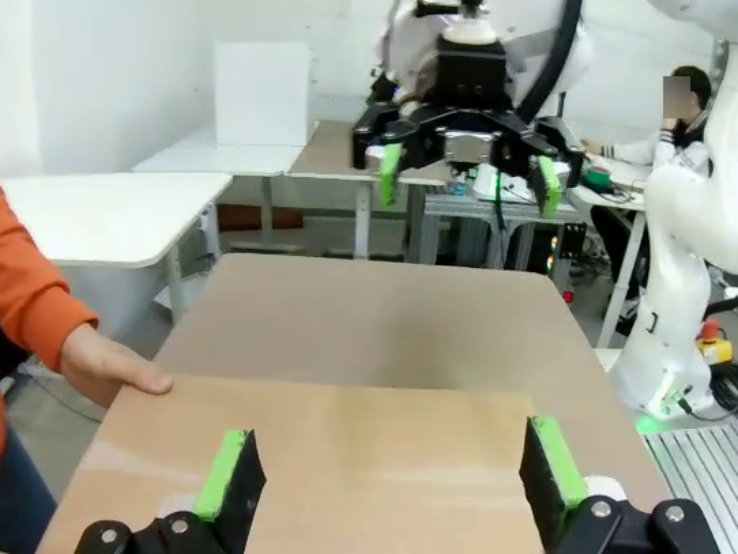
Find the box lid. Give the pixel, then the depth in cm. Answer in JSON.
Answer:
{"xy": [368, 496], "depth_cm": 30.6}

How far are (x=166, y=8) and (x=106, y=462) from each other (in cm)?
257.1

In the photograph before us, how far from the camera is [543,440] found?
0.389 feet

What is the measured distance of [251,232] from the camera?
289.1 cm

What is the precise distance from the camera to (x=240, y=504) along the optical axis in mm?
116

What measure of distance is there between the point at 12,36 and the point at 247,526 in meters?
1.736

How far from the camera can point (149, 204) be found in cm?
108.3

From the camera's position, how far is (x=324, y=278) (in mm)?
793

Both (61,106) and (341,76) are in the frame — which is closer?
(61,106)

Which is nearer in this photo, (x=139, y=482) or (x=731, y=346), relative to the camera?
(x=139, y=482)

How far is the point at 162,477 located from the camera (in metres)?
0.300

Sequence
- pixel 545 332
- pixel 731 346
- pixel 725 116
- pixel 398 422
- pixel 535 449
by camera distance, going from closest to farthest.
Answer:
pixel 535 449 < pixel 398 422 < pixel 725 116 < pixel 545 332 < pixel 731 346

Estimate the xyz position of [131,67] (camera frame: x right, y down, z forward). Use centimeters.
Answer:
(-104.5, -93.4, 188.2)

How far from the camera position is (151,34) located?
204.4 centimetres

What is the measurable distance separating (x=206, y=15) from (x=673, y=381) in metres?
3.253

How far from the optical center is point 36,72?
1231 millimetres

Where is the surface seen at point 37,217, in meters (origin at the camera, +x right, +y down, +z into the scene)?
(-0.802, -0.149, 1.007)

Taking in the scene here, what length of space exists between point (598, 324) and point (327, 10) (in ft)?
7.978
